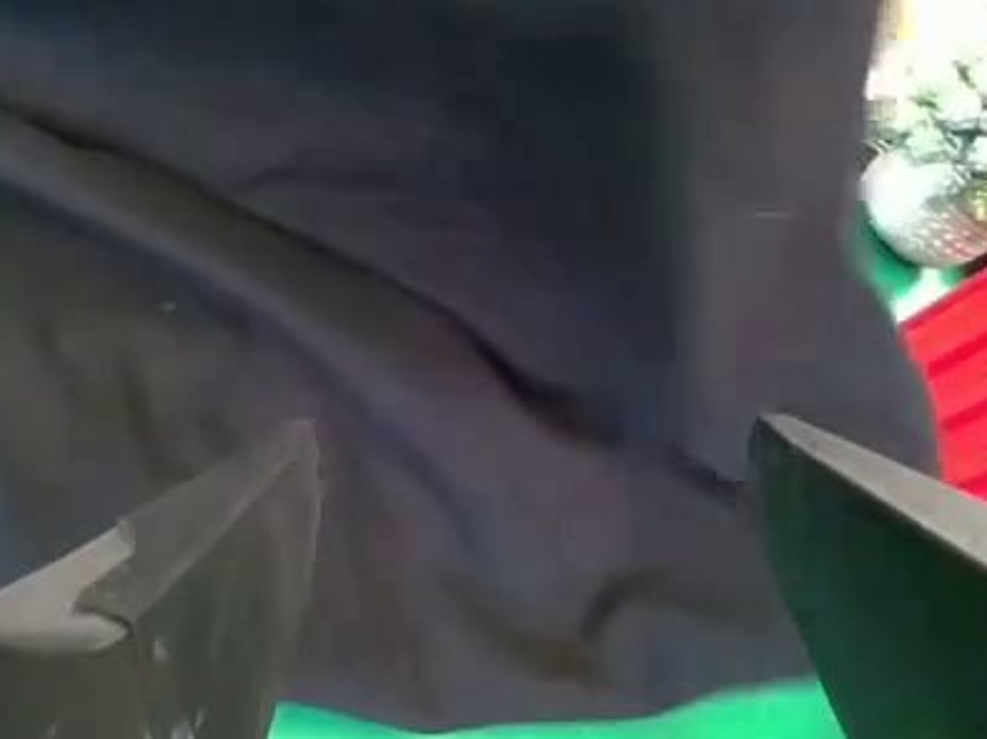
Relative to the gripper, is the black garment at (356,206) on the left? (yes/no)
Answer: yes
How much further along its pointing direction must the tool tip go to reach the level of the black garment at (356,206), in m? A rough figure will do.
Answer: 0.12 m
